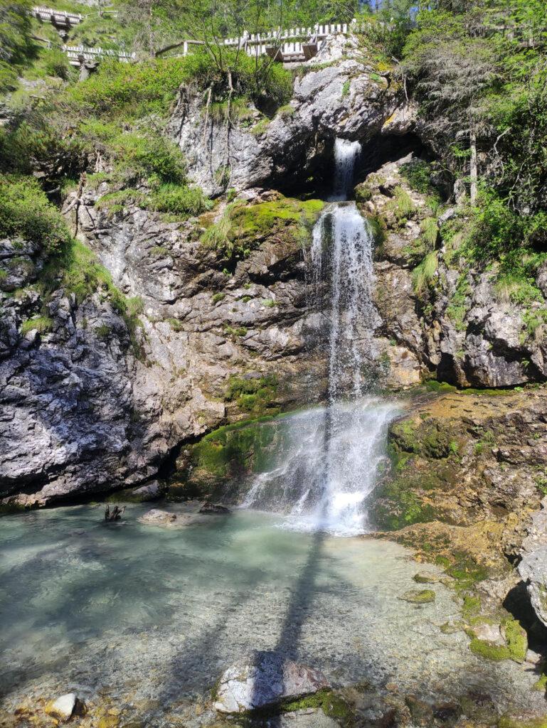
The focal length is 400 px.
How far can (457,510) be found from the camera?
288 inches

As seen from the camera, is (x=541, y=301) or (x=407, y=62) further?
(x=407, y=62)

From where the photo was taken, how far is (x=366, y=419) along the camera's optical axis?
1016cm

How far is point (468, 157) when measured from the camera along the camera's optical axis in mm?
11875

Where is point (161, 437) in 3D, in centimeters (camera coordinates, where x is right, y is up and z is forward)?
(-310, -204, 1102)

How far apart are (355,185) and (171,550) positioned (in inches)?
593

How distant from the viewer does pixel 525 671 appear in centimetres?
382

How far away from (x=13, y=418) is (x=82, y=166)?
9.88m

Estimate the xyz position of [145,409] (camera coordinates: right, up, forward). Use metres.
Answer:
(-3.54, -1.27, 10.99)

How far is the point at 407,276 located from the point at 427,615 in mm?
10242

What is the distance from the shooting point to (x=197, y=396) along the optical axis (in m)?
12.2

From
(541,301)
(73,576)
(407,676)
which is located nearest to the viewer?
(407,676)

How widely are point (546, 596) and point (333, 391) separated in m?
9.00

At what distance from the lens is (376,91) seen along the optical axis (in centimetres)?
1419

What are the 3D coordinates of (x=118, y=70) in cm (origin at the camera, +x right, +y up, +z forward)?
(-660, 1252, 1691)

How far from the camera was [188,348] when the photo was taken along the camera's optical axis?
13031 millimetres

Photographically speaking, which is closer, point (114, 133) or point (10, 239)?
point (10, 239)

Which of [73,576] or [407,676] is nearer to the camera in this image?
[407,676]

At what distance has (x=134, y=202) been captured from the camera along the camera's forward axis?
45.7 feet

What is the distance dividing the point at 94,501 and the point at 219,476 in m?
3.22

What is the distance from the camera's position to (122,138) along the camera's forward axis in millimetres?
14977

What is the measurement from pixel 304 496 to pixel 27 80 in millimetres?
23774

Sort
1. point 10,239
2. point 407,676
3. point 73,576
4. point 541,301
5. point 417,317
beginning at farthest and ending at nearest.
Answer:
point 417,317 > point 10,239 > point 541,301 > point 73,576 > point 407,676
